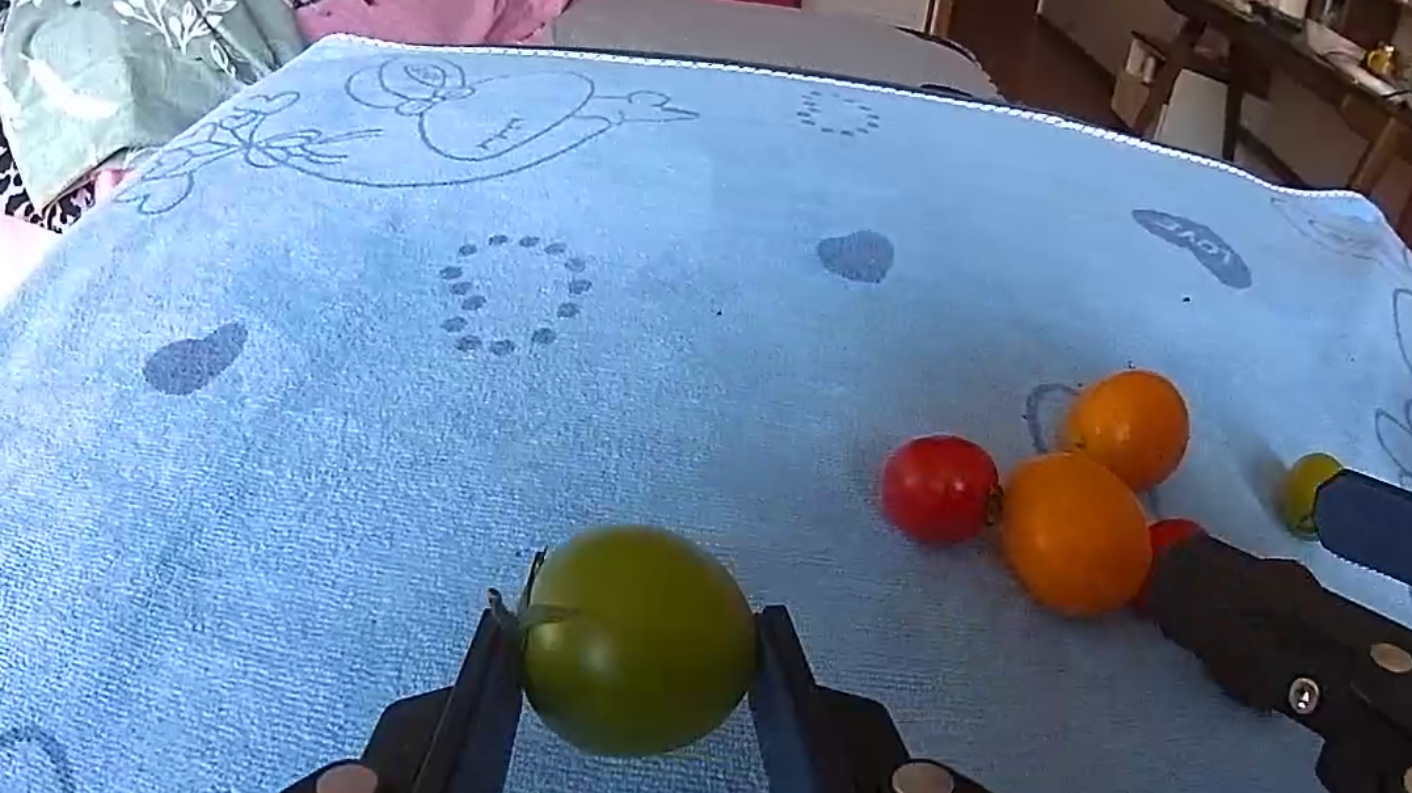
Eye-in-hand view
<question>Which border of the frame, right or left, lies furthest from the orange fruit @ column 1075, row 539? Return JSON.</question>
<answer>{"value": "left"}</answer>
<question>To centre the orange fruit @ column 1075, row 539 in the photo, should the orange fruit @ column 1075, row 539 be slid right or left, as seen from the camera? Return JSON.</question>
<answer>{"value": "left"}</answer>
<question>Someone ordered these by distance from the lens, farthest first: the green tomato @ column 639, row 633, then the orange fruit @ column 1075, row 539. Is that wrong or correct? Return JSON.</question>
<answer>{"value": "wrong"}</answer>
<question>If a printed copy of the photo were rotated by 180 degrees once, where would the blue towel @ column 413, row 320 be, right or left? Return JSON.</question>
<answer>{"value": "right"}</answer>
